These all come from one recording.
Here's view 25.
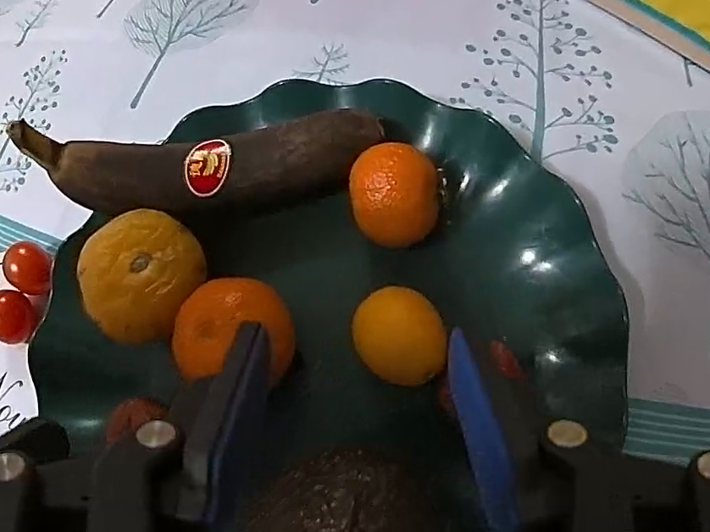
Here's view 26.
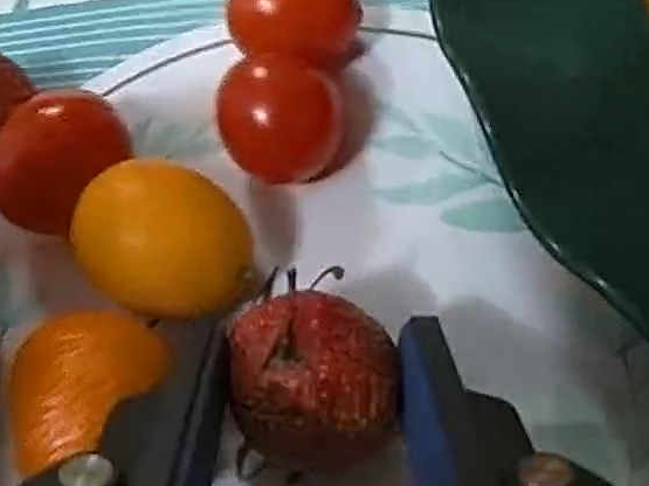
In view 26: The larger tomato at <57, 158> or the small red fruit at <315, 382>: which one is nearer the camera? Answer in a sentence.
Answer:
From the camera's viewpoint, the closer of the larger tomato at <57, 158> and the small red fruit at <315, 382> is the small red fruit.
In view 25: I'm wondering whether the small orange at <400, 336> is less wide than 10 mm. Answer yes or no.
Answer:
No.
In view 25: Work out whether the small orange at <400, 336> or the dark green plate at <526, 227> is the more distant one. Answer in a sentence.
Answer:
Given the small orange at <400, 336> and the dark green plate at <526, 227>, the farther one from the lens is the dark green plate.
